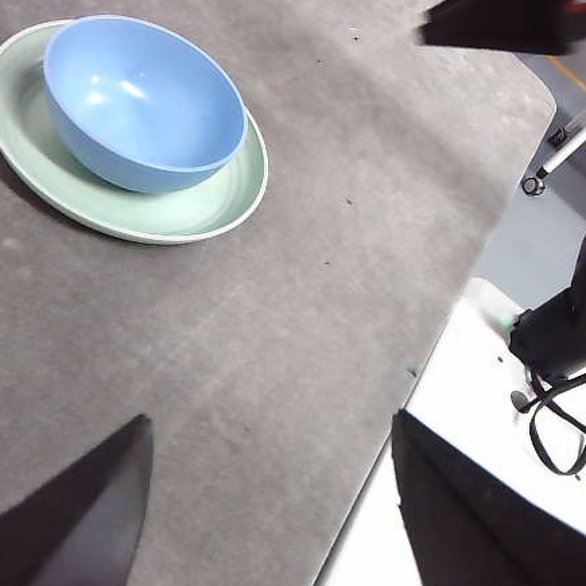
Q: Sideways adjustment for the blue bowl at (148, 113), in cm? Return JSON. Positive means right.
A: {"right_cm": -9.7}
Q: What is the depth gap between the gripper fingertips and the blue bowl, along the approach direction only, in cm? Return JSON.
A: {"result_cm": 38.0}
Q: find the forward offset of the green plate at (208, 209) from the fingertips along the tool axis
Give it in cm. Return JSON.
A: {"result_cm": 33.8}
